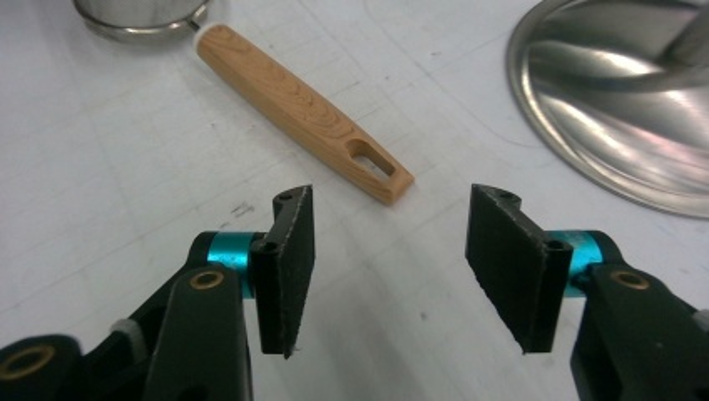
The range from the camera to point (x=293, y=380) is 12.3 centimeters.
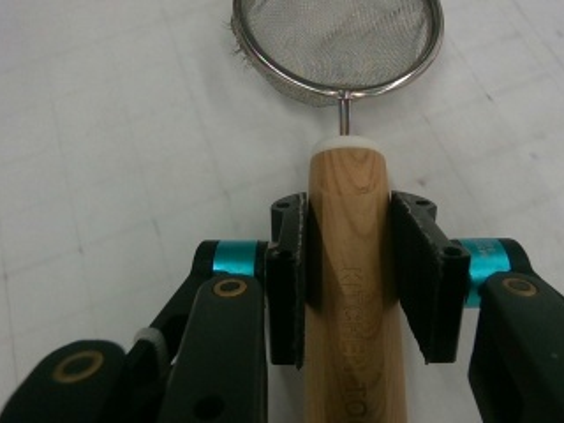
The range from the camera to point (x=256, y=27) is 13.2 centimeters.
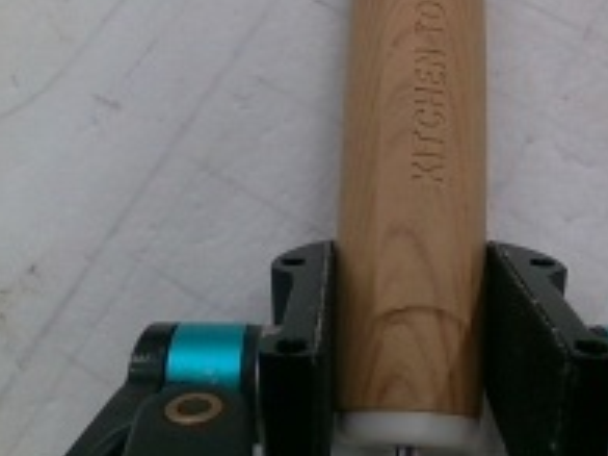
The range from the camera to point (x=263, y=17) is 13.3 centimeters.
